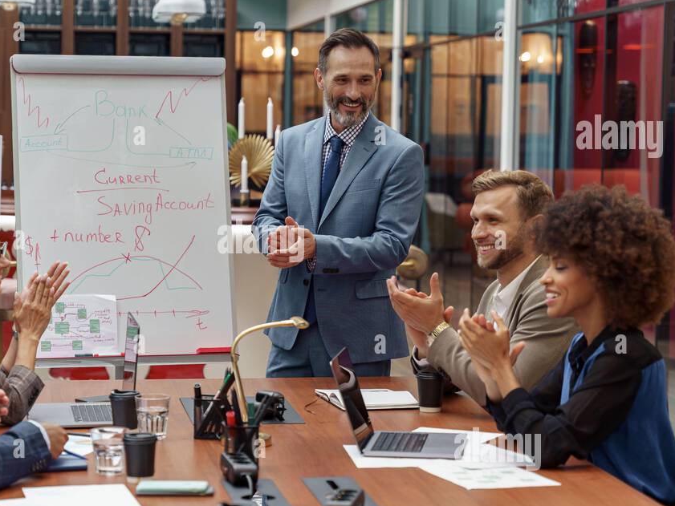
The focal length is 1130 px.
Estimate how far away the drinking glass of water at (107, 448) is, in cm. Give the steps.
Endpoints: (108, 426), (108, 475)
True size ~ 10.2 cm
Apparent size = 475 - 426 = 49 px
Depth = focal length * true size / apparent size = 1130 * 10.2 / 49 = 235.2 cm
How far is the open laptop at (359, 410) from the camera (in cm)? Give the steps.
Endpoints: (330, 363), (462, 456)
True size ~ 37.4 cm
Apparent size = sqrt((462 - 330)**2 + (456 - 363)**2) = 161 px
Depth = focal length * true size / apparent size = 1130 * 37.4 / 161 = 262.5 cm
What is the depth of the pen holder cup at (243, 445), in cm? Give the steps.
Endpoints: (222, 443), (263, 443)
True size ~ 8.6 cm
Apparent size = 263 - 222 = 41 px
Depth = focal length * true size / apparent size = 1130 * 8.6 / 41 = 237.0 cm
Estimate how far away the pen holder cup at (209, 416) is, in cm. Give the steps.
Endpoints: (210, 398), (210, 439)
True size ~ 10.1 cm
Apparent size = 439 - 398 = 41 px
Depth = focal length * true size / apparent size = 1130 * 10.1 / 41 = 278.4 cm
